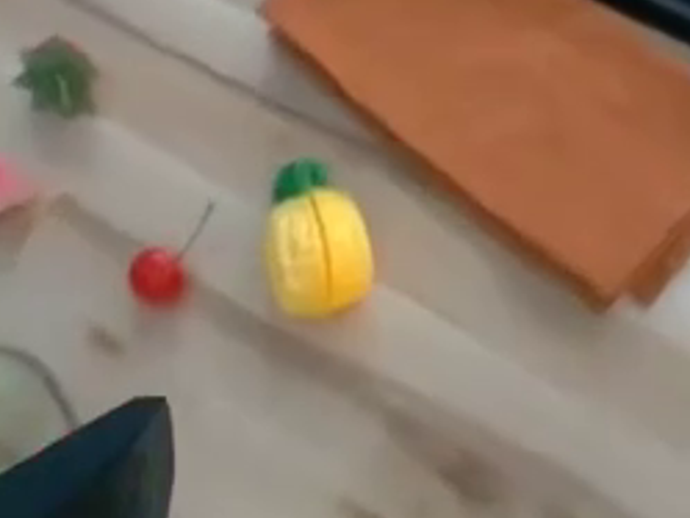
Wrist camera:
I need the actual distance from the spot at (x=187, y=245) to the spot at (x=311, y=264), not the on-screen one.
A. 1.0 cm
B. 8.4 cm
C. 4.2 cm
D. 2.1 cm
B. 8.4 cm
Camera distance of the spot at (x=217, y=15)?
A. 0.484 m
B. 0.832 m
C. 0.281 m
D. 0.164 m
A. 0.484 m
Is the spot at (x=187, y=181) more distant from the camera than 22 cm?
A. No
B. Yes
B. Yes
